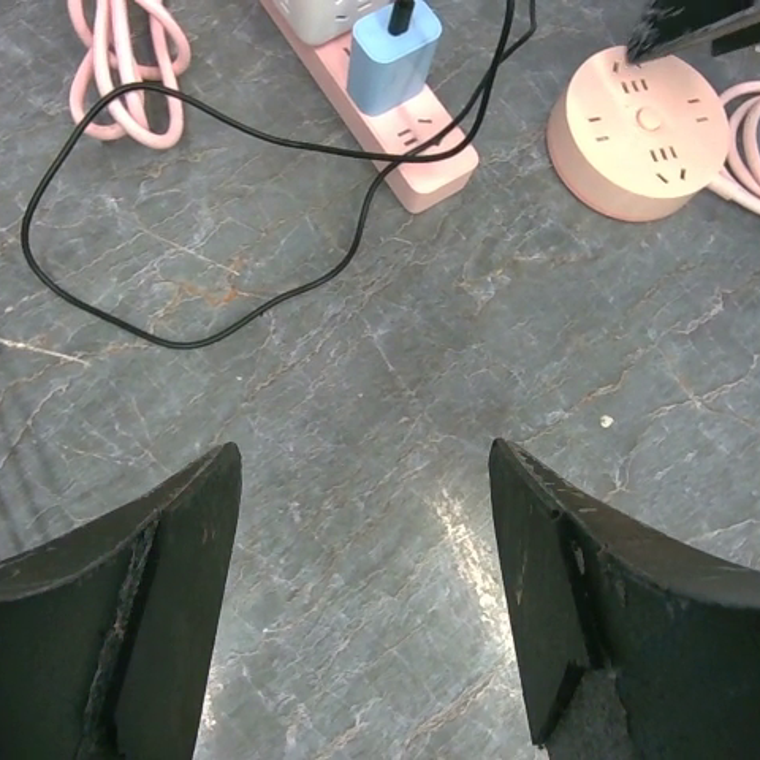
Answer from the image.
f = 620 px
Operator: Along the approach direction, how far is the pink power strip at (420, 186) past the fingertips, in m?
Robot: Around 0.208 m forward.
Operator: Is the target, the white adapter at (319, 22), left or right of where the fingers are?
Robot: It's left for the white adapter at (319, 22).
Operator: Is the plug at (396, 38) leftward or rightward of the gripper?
Robot: That's right.
